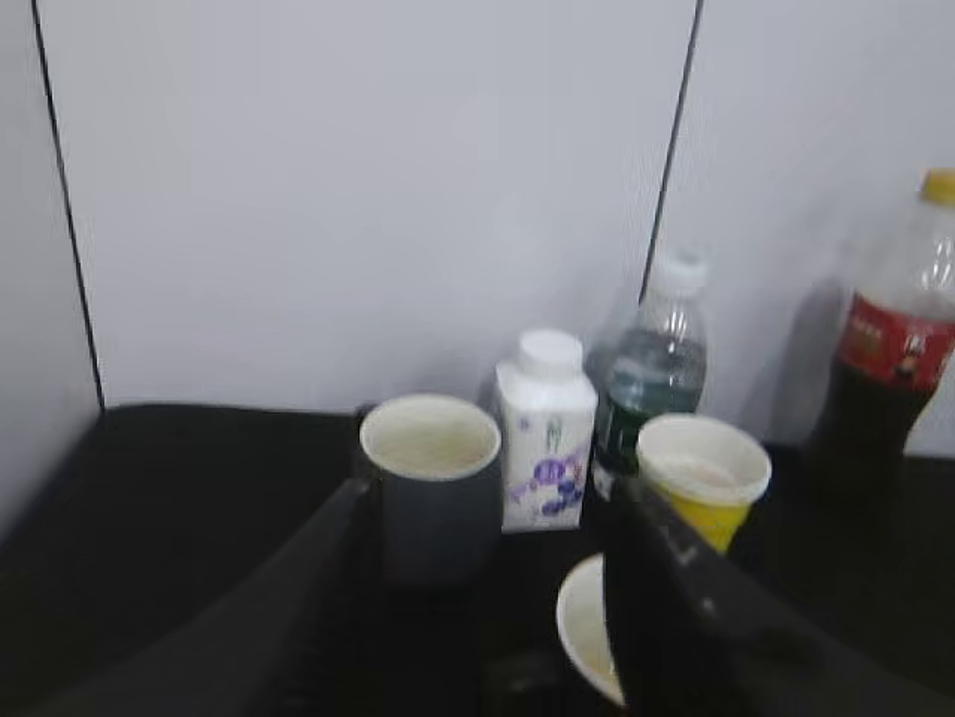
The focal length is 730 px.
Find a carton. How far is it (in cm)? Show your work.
Location: (546, 429)
Opposite edges: (543, 330), (552, 529)
Size in the image = sqrt((552 - 543)**2 + (529 - 330)**2) = 199 px
True size ~ 12.7 cm
Distance from the camera = focal length * true size / size in the image = 730 * 12.7 / 199 = 46.6 cm
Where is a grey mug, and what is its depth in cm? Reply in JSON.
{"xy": [429, 486], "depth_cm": 37.8}
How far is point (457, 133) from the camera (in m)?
0.487
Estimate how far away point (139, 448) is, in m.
0.518
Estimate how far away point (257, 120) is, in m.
0.486
